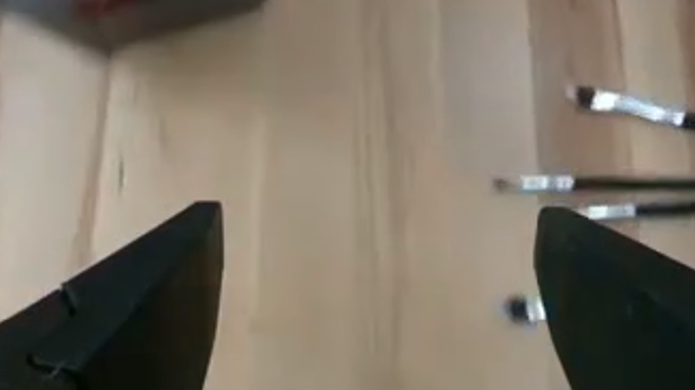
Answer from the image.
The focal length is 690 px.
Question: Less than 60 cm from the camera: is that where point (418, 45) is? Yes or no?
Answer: yes

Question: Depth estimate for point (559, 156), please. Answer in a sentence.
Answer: Relative to the camera, point (559, 156) sits at a depth of 34 cm.

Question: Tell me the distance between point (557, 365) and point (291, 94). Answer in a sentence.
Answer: Point (291, 94) lies at a distance from point (557, 365) of about 18 cm.

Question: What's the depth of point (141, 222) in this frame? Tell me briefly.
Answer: The camera depth at point (141, 222) is 35 cm.

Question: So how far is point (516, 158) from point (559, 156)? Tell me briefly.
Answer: The distance of point (516, 158) from point (559, 156) is about 2 cm.

